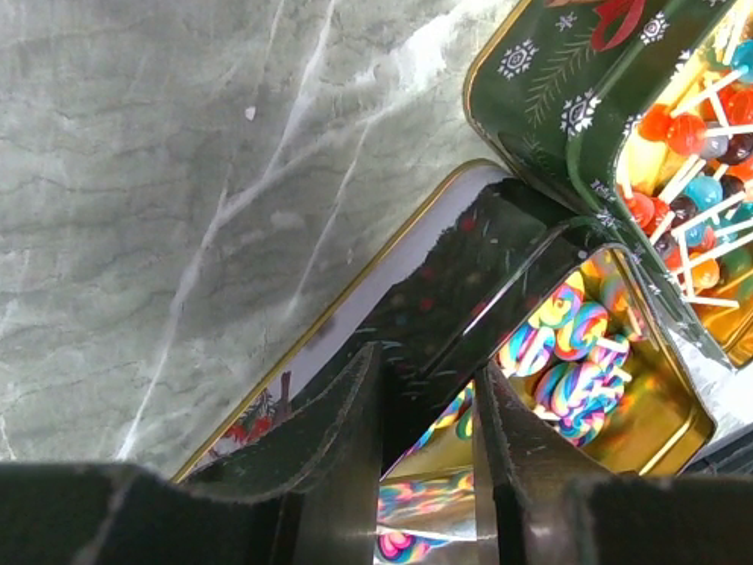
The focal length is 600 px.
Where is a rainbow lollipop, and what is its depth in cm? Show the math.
Pixel: (577, 336)
Endpoints: (560, 356), (603, 307)
Span in pixels = √((603 - 560)² + (356 - 307)²) = 65 px
Physical span ≈ 2.5 cm
Depth = focal length × physical span / span in pixels = 600 × 2.5 / 65 = 23.1 cm
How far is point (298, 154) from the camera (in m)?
0.144
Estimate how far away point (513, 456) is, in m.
0.083
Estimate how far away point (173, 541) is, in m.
0.043
